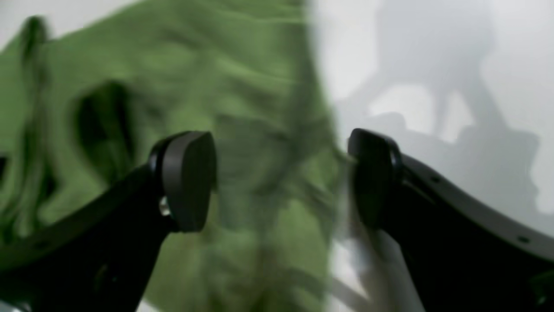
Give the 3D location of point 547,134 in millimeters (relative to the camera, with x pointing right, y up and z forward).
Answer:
(120, 10, 103)

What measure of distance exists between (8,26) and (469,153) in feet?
1.13

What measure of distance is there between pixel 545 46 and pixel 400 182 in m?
0.10

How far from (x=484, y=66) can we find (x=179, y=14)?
0.15 meters

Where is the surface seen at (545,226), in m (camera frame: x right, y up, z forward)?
(0.127, -0.033, 0.109)

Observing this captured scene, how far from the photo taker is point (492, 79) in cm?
10.5

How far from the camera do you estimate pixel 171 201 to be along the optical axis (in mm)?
78

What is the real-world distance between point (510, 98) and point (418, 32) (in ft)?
0.17

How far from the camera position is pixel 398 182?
75mm

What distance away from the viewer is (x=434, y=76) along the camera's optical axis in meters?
0.11

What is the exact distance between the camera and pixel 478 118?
0.11m

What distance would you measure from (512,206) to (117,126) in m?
0.21

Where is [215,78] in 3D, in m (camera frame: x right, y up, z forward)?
(-0.032, 0.040, 0.123)

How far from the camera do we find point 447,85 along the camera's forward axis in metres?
0.11

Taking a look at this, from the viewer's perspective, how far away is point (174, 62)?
0.13 metres

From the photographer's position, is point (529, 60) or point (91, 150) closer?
point (529, 60)

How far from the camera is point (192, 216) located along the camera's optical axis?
0.08 meters

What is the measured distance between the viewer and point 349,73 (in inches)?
4.81

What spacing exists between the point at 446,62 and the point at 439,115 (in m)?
0.02
